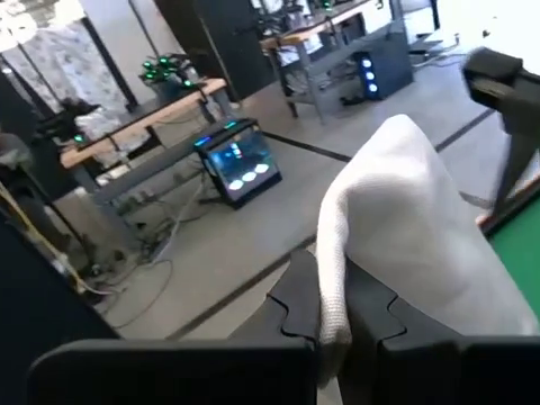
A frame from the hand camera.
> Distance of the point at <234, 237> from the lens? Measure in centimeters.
Approximately 265.1 centimeters.
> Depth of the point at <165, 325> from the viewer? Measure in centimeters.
Approximately 212.0 centimeters.
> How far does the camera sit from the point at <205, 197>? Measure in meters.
Approximately 3.458 meters.
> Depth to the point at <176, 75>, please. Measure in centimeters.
Approximately 325.0 centimeters.
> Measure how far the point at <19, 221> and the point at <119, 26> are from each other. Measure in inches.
Approximately 94.7 inches.
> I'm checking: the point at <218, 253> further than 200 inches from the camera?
Nope.
